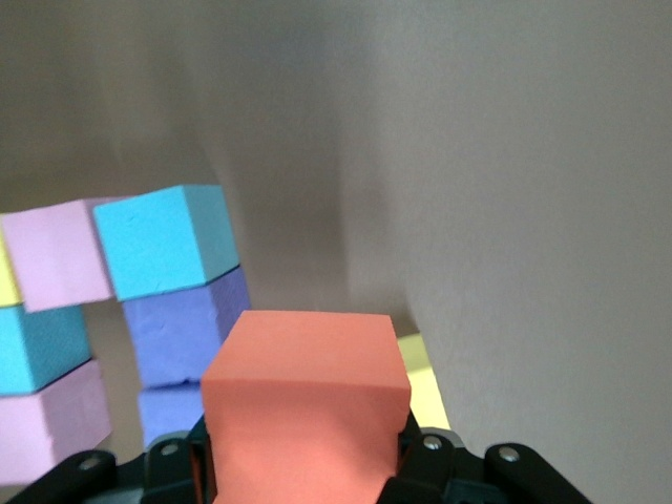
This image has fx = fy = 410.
- Range to the spot at pixel (637, 385)? [centimeters]
- 28.2 cm
- How far would I have to move to get from the orange block @ (305, 405) to the spot at pixel (637, 385) in a straight line? [centimeters]
- 28.0 cm
- Does the spot at pixel (431, 101) lie farther from the camera than the orange block @ (305, 405)? Yes or no?
- Yes
